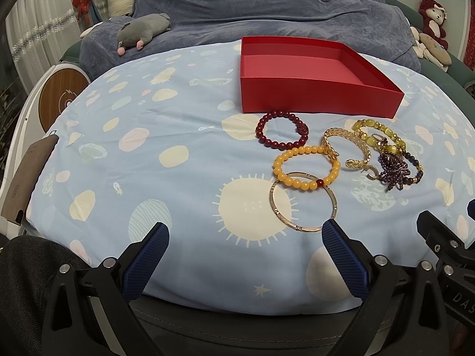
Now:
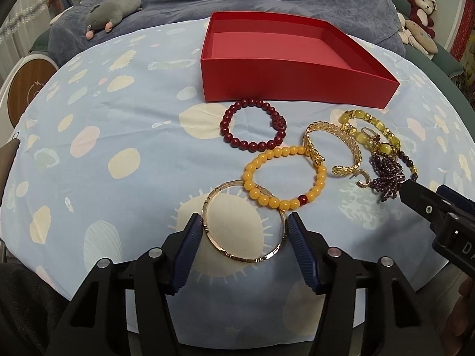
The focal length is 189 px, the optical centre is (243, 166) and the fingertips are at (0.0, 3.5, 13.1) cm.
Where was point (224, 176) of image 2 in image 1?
[259, 168]
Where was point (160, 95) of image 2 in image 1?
[203, 106]
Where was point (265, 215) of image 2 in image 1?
[292, 195]
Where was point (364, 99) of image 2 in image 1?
[375, 110]
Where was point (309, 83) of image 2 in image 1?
[326, 97]
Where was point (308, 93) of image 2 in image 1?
[327, 106]
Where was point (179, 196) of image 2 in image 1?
[223, 179]
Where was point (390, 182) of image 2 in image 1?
[395, 174]
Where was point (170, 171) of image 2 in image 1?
[215, 162]
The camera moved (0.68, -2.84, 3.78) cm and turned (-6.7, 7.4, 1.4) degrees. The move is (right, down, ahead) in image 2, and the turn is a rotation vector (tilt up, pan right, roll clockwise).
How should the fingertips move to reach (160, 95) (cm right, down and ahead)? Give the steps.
Same point in image 1: (203, 106)
Lens distortion: too large to triangulate
Estimated depth ≈ 19.3 cm
Right of the camera ≈ -9.7 cm
Down from the camera ≈ -8.3 cm
Offset = (right, down, depth) - fingertips = (-9.7, -8.3, 19.3) - (0.0, 3.5, 13.1) = (-9.7, -11.8, 6.2) cm
Would closing now pinch that exact spot? no
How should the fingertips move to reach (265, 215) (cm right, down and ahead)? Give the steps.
Same point in image 1: (292, 195)
Lens distortion: small
Corrected for the turn = (292, 195) rotated by (6.7, -7.4, -1.4) degrees = (267, 171)
Shift in y = 171 - 215 = -44 px
Pixels from centre = 171 - 166 = 5 px
Depth = (focal length × move down - pixels from centre × move ahead) / shift = (189 × (-2.84) - 5 × 3.78) / (-44) = (-536.76 - 18.9) / (-44) = -555.66 / (-44) = 12.6 cm
Right of the camera = (x - centre x) × depth / focal length = (265 - 243) × 12.6 / 189 = 1.5 cm
Down from the camera = (y - centre y) × depth / focal length = (215 - 166) × 12.6 / 189 = 3.3 cm
Offset = (right, down, depth) - fingertips = (1.5, 3.3, 12.6) - (0.0, 3.5, 13.1) = (1.5, -0.2, -0.5) cm
Would closing now pinch that exact spot? yes
